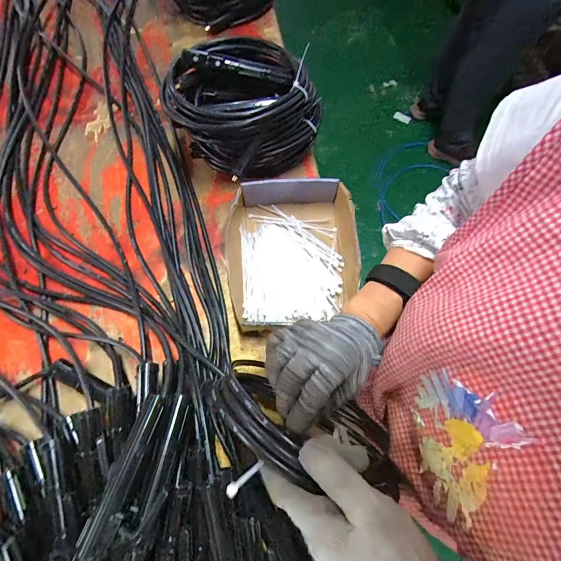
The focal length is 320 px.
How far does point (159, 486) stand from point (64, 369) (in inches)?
8.99

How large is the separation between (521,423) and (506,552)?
78 mm

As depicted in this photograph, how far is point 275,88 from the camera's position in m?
0.55

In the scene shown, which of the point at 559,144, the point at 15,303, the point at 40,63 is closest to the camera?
the point at 559,144

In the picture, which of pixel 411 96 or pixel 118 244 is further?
pixel 411 96

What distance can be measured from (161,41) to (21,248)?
53.2cm

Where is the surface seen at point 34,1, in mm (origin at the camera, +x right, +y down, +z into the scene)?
(-568, -643, 736)

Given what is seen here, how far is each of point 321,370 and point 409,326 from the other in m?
0.08

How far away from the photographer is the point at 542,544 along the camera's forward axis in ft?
0.58

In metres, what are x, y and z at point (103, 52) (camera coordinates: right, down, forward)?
(-0.388, -0.498, 0.699)

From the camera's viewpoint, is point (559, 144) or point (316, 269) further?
point (316, 269)

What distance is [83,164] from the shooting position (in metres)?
0.61

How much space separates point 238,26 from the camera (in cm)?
73.3

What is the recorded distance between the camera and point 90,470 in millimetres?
390

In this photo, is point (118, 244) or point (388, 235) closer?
point (388, 235)

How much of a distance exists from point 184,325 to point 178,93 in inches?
14.42

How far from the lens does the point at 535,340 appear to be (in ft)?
0.60

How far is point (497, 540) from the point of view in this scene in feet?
0.64

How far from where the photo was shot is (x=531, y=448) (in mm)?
188

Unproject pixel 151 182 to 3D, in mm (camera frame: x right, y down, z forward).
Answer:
(-236, -179, 583)

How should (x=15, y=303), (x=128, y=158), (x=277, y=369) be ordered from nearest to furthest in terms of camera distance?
(x=277, y=369)
(x=15, y=303)
(x=128, y=158)

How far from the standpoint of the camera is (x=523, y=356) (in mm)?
188

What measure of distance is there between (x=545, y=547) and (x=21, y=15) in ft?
3.86
